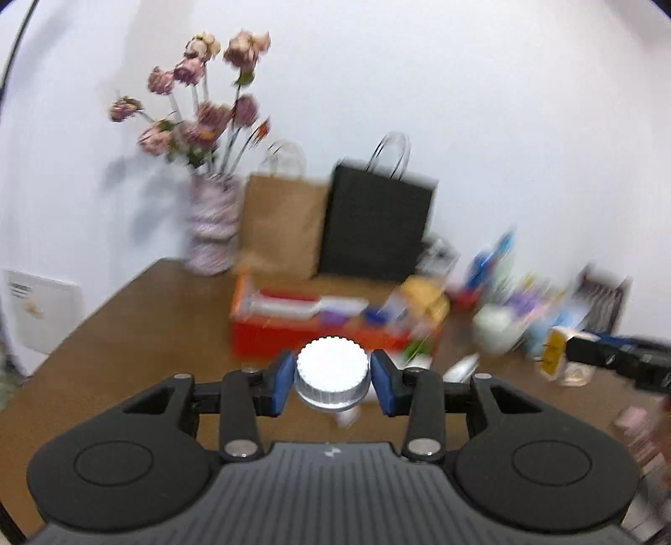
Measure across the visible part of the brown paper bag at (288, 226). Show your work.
True size ~ 20.6 cm
Opposite edges: (241, 220), (322, 231)
Size in the image = sqrt((322 - 241)**2 + (231 - 220)**2) = 82 px
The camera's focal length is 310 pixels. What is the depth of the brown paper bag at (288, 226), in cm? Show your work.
Depth = focal length * true size / size in the image = 310 * 20.6 / 82 = 77.9 cm
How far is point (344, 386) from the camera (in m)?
0.133
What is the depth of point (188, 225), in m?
0.679
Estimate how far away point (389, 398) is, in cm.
10.1
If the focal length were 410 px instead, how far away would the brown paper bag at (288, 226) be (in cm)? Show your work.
Depth = focal length * true size / size in the image = 410 * 20.6 / 82 = 103.0 cm
